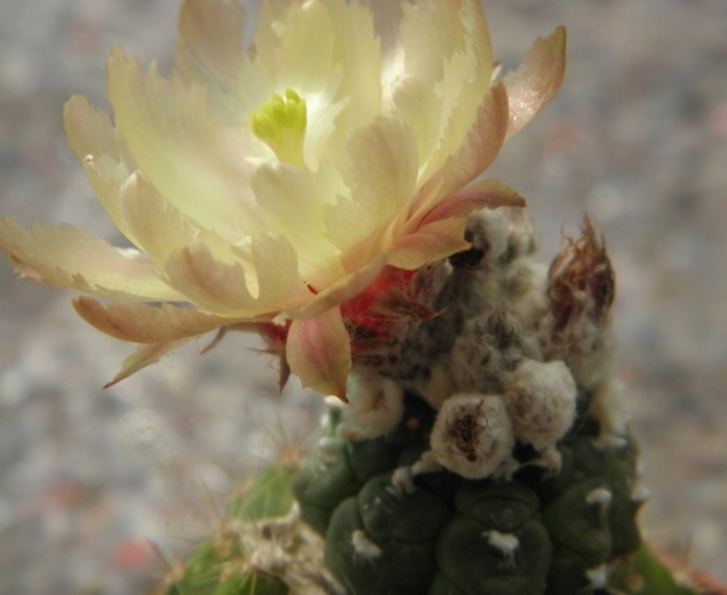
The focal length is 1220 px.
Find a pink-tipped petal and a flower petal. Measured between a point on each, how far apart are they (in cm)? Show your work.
Pink-tipped petal: at (146, 321), depth ≈ 7.9 cm
Flower petal: at (184, 148), depth ≈ 9.0 cm
Gap in the image plane ≈ 1.3 cm
Depth gap = 9.0 − 7.9 = 1.1 cm
Straight-line distance = √(gap in the image plane² + depth gap²) = √(1.3² + 1.1²) = 1.7 cm
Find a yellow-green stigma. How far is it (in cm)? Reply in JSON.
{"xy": [282, 126], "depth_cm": 8.8}
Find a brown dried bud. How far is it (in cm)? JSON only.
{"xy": [580, 282], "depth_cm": 9.5}
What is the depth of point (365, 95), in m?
0.090
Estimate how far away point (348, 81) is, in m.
0.091
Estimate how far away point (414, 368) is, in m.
0.094
